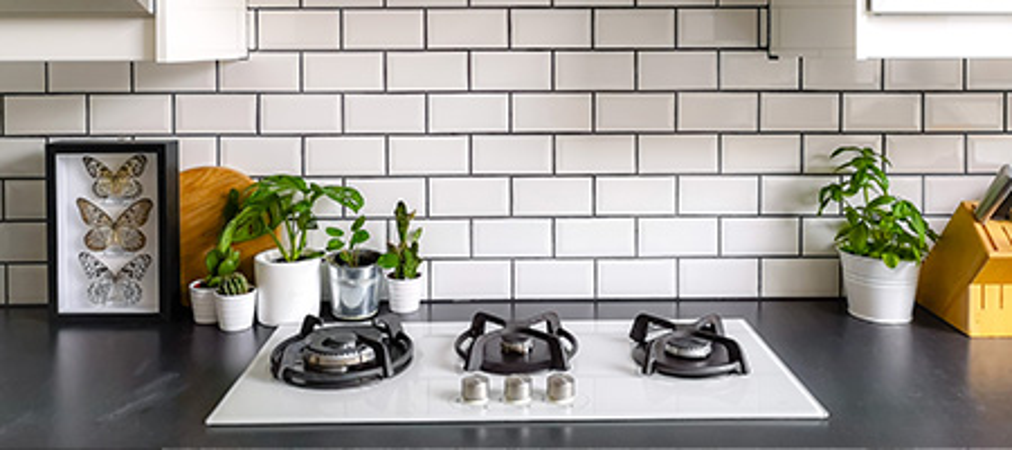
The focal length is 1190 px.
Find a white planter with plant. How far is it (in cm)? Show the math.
Position in the image: (875, 239)
Edges: (855, 147), (893, 322)
Span in the image = √((893 - 855)² + (322 - 147)²) = 179 px
Physical span ≈ 34.7 cm
Depth = focal length × physical span / span in the image = 1190 × 34.7 / 179 = 230.7 cm
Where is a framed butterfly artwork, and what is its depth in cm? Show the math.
Position in the image: (113, 230)
Edges: (111, 142), (115, 318)
Span in the image = √((115 - 111)² + (318 - 142)²) = 176 px
Physical span ≈ 34.5 cm
Depth = focal length × physical span / span in the image = 1190 × 34.5 / 176 = 233.3 cm
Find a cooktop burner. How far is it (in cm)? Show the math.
Position in the image: (342, 354)
Edges: (270, 363), (412, 345)
Span in the image = √((412 - 270)² + (363 - 345)²) = 143 px
Physical span ≈ 23.7 cm
Depth = focal length × physical span / span in the image = 1190 × 23.7 / 143 = 197.2 cm
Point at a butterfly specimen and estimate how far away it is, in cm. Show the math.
Position in the image: (115, 228)
Edges: (82, 219), (142, 226)
Span in the image = √((142 - 82)² + (226 - 219)²) = 60 px
Physical span ≈ 12.1 cm
Depth = focal length × physical span / span in the image = 1190 × 12.1 / 60 = 240.0 cm
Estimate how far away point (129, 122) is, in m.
2.413
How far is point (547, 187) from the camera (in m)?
2.436
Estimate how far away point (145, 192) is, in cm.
234.9
